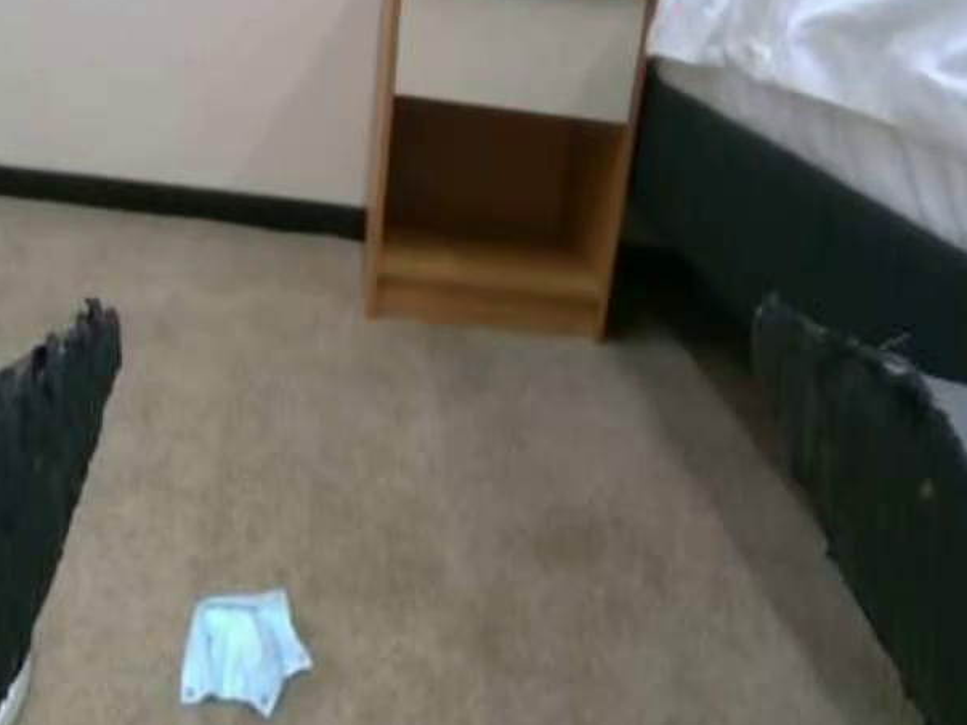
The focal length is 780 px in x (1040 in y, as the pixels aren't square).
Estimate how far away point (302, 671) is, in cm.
68.4
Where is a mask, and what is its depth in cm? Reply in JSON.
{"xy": [246, 653], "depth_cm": 68.1}
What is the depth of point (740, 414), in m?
1.149
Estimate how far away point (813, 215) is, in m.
0.804
